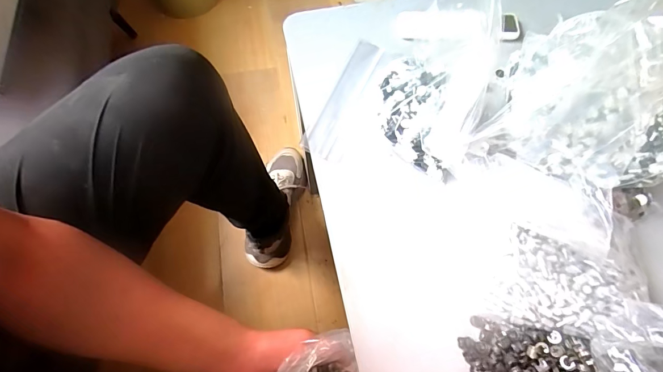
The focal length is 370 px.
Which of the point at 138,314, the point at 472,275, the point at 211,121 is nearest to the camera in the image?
the point at 138,314

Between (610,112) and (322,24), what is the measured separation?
39.9 centimetres

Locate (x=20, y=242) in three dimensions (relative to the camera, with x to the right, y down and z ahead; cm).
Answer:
(-26.4, 4.8, 31.5)

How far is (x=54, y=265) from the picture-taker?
0.33m

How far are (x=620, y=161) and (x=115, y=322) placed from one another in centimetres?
54.1

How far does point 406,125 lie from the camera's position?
1.414 feet

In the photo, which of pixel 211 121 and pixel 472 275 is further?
pixel 211 121

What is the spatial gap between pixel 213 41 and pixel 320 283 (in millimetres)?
876

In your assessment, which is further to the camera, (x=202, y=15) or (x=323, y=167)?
(x=202, y=15)

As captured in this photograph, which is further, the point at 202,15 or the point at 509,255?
the point at 202,15

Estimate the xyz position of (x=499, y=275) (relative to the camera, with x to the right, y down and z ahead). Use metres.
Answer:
(0.177, 0.094, 0.389)

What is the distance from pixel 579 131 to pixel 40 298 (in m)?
0.55

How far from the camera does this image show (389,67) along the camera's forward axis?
1.540 ft

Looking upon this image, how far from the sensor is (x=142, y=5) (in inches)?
47.15

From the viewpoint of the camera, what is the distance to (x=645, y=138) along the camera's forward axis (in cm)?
38.8

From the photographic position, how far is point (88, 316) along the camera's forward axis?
0.34 metres

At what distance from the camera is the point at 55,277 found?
1.085 feet

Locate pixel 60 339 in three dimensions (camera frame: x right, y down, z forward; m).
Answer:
(-0.247, 0.140, 0.338)

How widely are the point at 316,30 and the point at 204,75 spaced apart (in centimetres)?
23.6

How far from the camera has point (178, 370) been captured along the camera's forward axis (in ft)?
1.26

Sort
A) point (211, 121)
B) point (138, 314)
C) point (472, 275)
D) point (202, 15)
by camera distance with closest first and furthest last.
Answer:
point (138, 314) < point (472, 275) < point (211, 121) < point (202, 15)

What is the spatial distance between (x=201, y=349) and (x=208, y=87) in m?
0.29

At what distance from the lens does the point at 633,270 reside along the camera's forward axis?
14.61 inches
